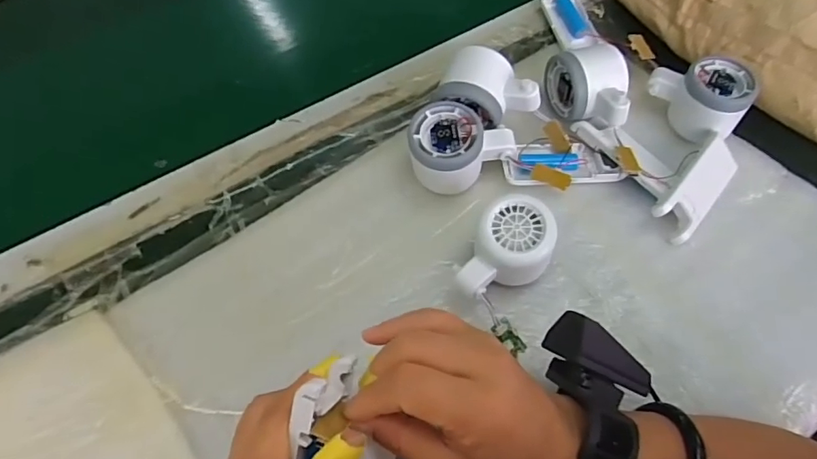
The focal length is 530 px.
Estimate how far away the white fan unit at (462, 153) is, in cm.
42.3
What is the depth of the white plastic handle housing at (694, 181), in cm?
42.8
